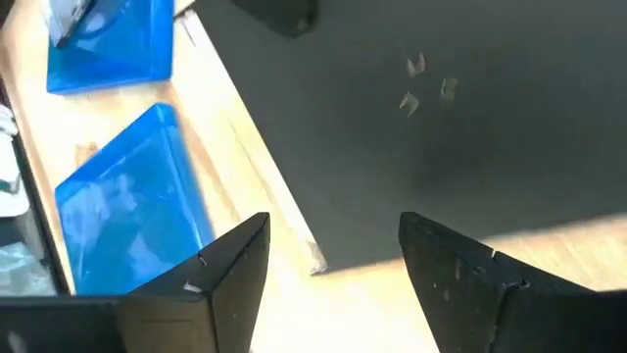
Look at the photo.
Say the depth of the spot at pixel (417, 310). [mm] 133 millimeters.
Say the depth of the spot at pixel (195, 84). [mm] 194 millimeters.
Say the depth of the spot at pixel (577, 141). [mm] 106 millimeters.
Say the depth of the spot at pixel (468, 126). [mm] 122 millimeters.
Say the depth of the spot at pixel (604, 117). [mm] 103 millimeters.
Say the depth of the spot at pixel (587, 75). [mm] 105 millimeters.
